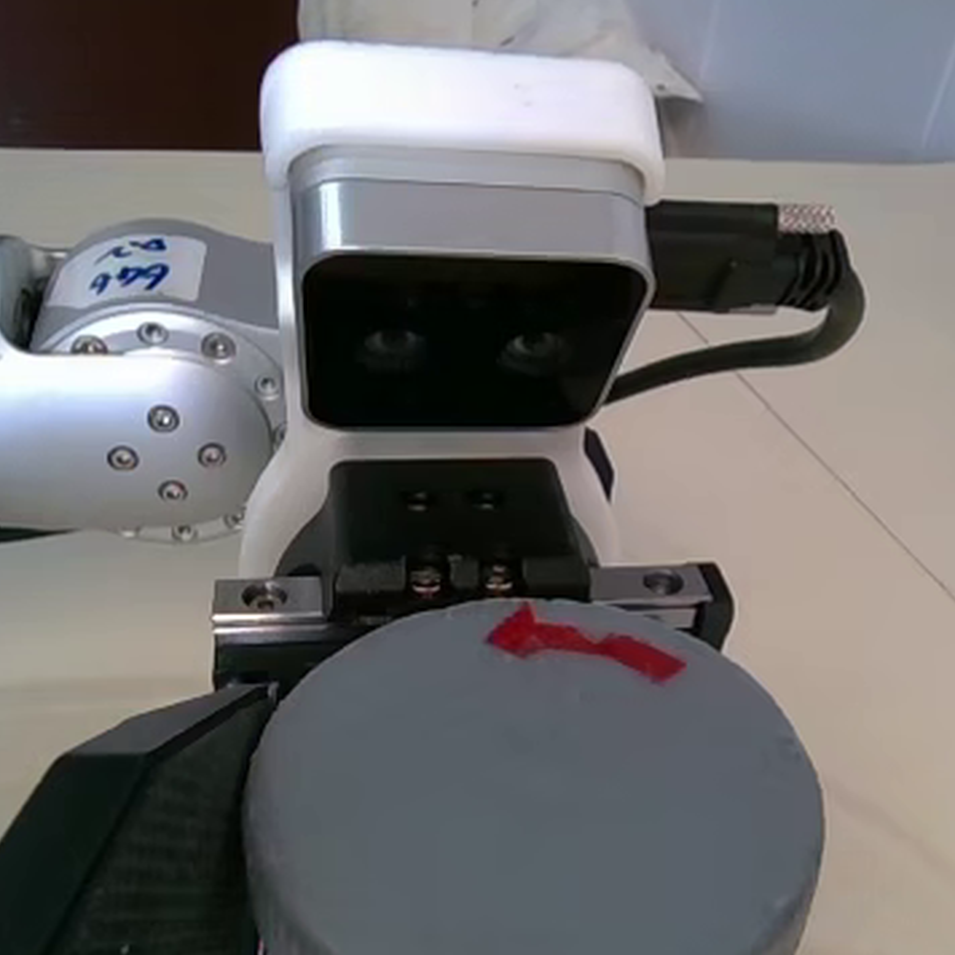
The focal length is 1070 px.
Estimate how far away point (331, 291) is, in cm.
11.8
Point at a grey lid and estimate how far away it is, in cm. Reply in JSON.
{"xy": [535, 870], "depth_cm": 7.7}
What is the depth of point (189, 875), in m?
0.08
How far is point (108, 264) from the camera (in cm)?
19.8
